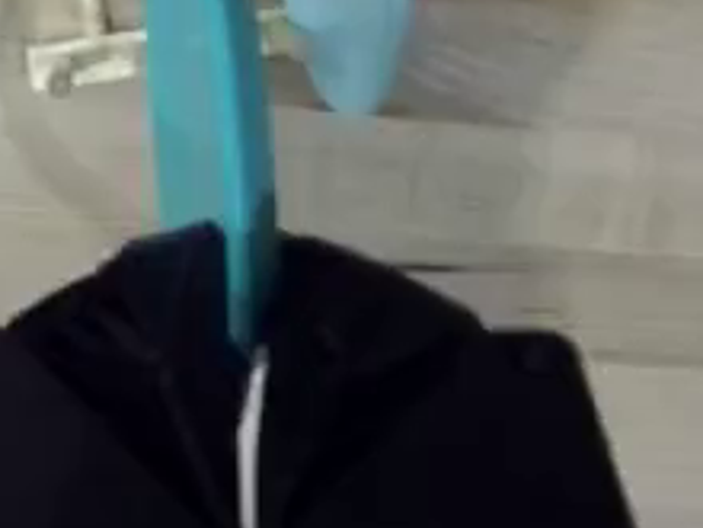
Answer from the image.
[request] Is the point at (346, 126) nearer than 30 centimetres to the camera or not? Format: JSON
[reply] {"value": false}
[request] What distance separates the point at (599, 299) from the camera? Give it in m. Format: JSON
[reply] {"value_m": 0.475}
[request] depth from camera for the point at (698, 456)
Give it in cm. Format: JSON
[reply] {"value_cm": 50.3}
